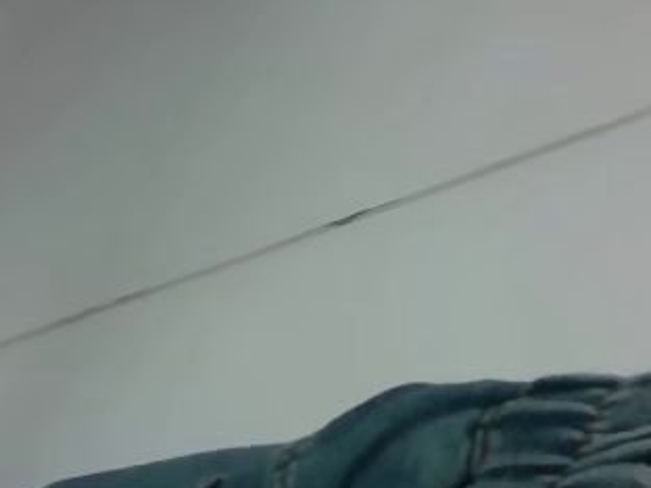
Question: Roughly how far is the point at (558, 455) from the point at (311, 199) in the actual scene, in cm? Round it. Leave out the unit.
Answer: 27

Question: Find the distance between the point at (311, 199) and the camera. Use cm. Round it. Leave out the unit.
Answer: 49

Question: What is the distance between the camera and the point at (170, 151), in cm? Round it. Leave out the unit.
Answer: 62

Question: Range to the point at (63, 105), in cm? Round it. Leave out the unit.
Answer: 77

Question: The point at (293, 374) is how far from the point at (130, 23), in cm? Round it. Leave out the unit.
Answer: 46

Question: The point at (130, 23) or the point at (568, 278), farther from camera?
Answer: point at (130, 23)

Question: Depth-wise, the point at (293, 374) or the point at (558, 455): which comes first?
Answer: point at (558, 455)

